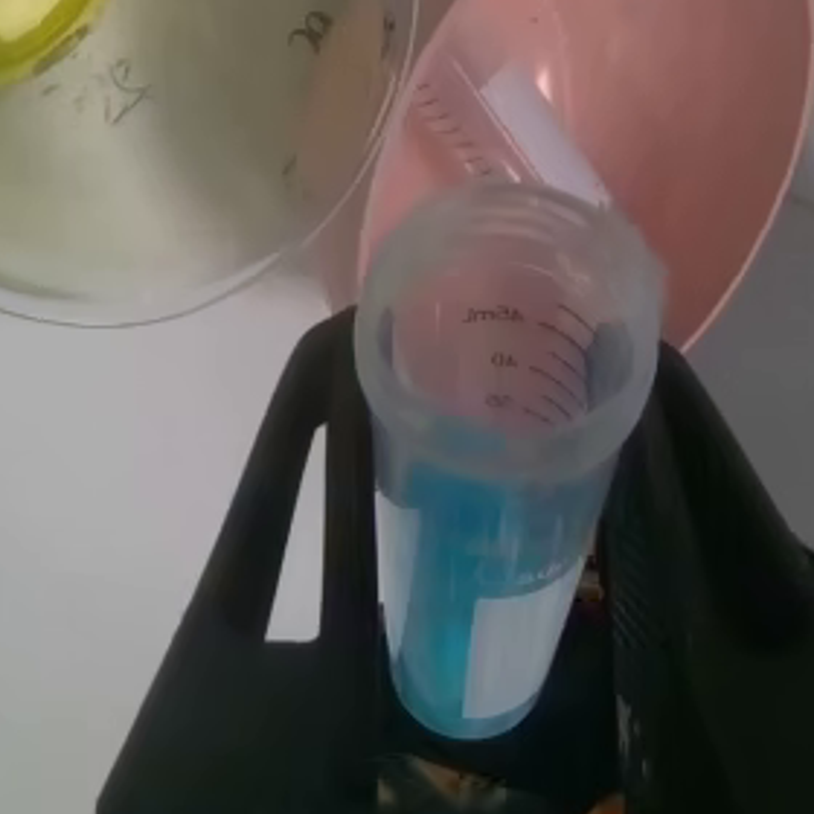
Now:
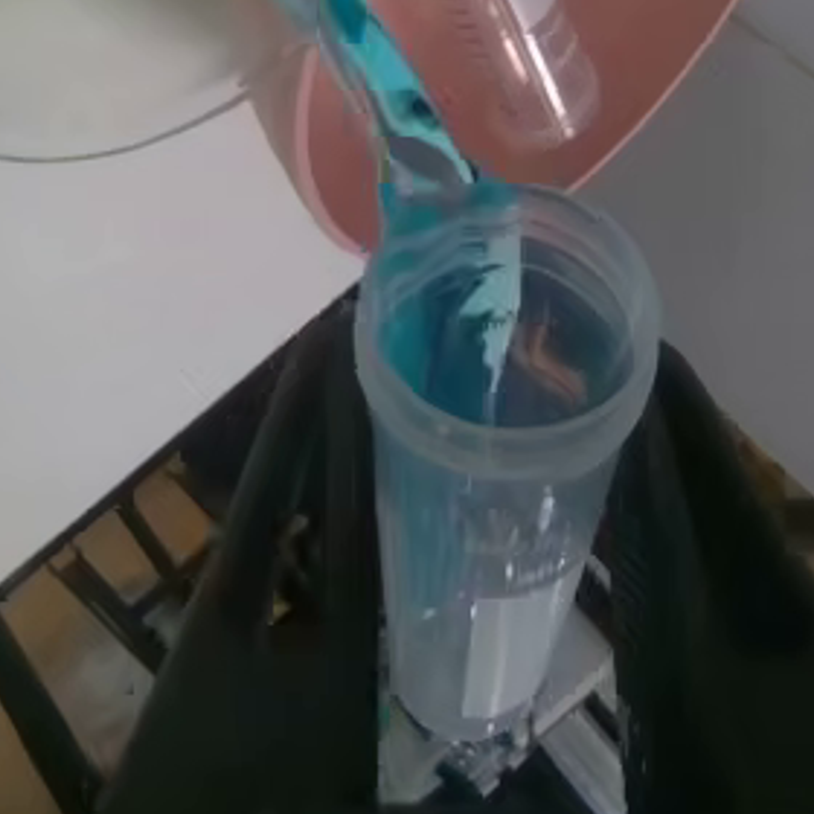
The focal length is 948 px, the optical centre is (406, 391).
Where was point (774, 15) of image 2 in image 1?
out of view
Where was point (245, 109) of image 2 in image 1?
hidden
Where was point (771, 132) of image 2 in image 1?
out of view
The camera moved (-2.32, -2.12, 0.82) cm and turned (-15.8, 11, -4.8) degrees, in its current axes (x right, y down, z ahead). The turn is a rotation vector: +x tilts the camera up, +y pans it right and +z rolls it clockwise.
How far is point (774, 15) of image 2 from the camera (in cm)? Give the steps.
Match in image 1: out of view, so can't triangulate
Depth by eye ≈ 38.2 cm
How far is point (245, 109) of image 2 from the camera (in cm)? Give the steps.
Match in image 1: hidden, so can't triangulate
Depth by eye ≈ 27.6 cm
